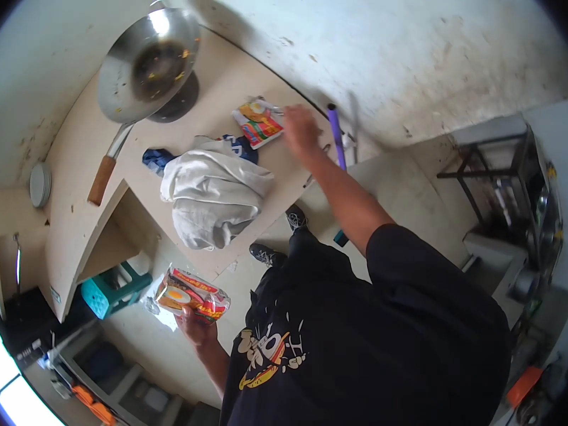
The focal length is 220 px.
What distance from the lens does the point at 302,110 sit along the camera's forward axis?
1.550 ft

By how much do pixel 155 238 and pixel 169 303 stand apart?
1294mm

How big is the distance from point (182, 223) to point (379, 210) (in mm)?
421

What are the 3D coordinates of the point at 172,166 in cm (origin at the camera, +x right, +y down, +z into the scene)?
(-28.0, -11.8, 48.9)

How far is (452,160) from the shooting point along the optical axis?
1.340 meters

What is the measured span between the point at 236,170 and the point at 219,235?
0.163 metres

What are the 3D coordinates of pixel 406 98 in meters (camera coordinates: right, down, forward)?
(0.204, -0.191, 0.285)

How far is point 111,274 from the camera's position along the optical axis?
1382mm

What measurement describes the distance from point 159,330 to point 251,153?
6.025 ft

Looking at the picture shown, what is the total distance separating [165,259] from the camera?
138.2 centimetres

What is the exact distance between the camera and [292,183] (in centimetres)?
61.9

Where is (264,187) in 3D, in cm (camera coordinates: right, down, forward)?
(-4.6, -6.3, 52.7)

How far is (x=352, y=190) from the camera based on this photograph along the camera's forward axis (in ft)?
1.250

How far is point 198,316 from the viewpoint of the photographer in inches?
13.10

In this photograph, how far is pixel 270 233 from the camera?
136.2 centimetres

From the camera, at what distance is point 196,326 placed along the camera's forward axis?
32.5 cm
